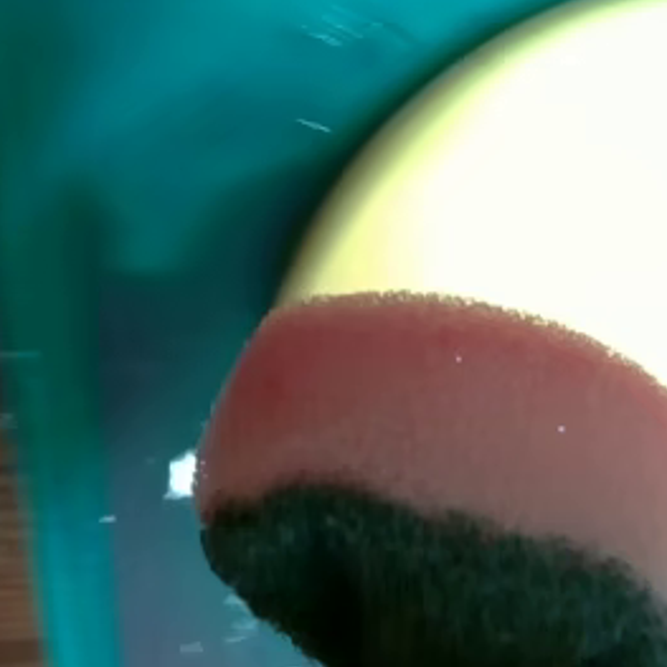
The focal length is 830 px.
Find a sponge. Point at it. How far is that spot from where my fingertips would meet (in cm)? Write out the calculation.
Where the fingertips would meet: at (418, 651), depth ~ 9.5 cm
Sponge: at (465, 493), depth ~ 6.6 cm
Ahead = object depth - fingertip depth = 6.6 - 9.5 = -2.9 cm
Right of the fingertips ~ 0.4 cm
Down from the fingertips ~ -2.3 cm
Total distance = sqrt(ahead**2 + right**2 + down**2) = sqrt((-2.9)**2 + 0.4**2 + (-2.3)**2) = 3.7 cm
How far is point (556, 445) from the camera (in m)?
0.068
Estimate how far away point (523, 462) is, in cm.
6.7
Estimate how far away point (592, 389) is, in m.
0.072
